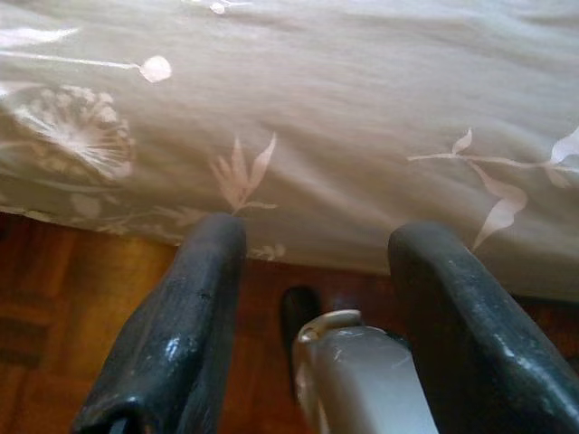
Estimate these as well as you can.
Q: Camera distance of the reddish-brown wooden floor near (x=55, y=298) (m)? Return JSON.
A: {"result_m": 0.663}
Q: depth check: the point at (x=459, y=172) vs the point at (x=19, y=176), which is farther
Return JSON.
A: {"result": "point at (x=19, y=176)"}
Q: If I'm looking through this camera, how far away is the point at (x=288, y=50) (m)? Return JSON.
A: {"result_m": 0.258}
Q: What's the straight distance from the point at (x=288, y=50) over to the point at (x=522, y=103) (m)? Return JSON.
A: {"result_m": 0.169}
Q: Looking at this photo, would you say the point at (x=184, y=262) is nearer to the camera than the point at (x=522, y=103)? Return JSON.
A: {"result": true}
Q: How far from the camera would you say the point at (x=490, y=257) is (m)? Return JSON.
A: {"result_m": 0.283}
